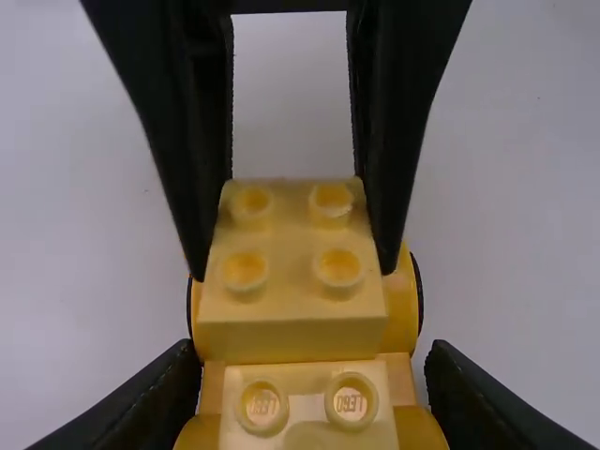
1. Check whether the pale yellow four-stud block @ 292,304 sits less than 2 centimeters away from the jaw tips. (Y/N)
N.
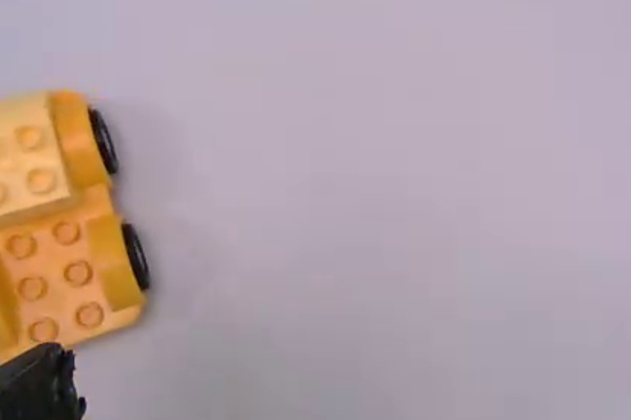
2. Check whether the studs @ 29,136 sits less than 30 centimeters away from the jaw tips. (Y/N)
Y.
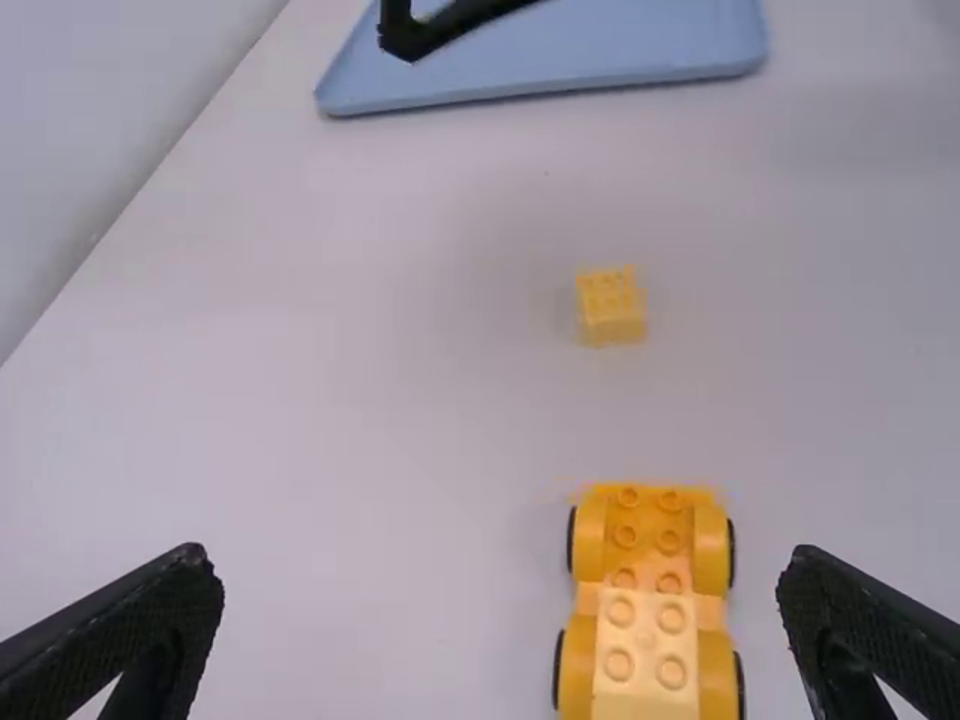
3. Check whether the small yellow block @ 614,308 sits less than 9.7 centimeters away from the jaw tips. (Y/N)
N.
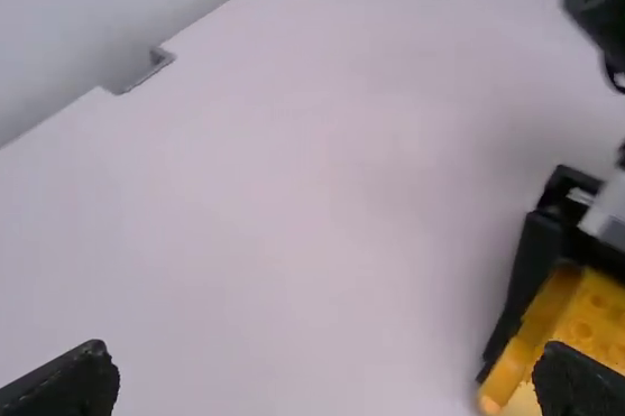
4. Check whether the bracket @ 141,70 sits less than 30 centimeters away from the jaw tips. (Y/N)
N.
